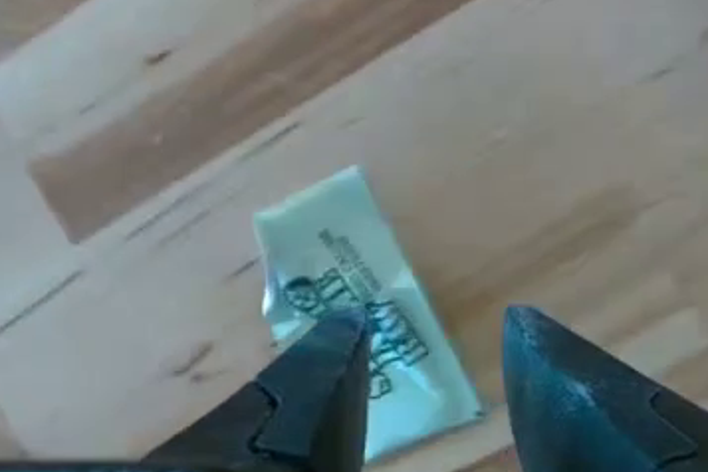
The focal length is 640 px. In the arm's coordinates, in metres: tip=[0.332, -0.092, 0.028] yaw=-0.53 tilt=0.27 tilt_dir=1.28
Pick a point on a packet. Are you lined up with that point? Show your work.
Packet: at (350, 292)
Going straight down, the gripper lands at: (441, 300)
Offset right in the image ≈ -0.020 m
Offset up in the image ≈ 0.001 m
Image right, in the arm's axes = (cos(yaw), sin(yaw)) = (cos(-0.53), sin(-0.53)) = (0.863, -0.506)
Image up, in the arm's axes = (-sin(yaw), cos(yaw)) = (0.506, 0.863)
Move = offset right · image right + offset up · image up = -0.020 · (0.863, -0.506) + 0.001 · (0.506, 0.863) = (-0.017, 0.011) m
New position = tip + move = (0.332, -0.092) + (-0.017, 0.011) = (0.315, -0.081) m
Length of the move = √((-0.017)² + 0.011²) = 0.02025 m
Lined up (within 0.02 m)? 0.02025 ≥ 0.02, so no
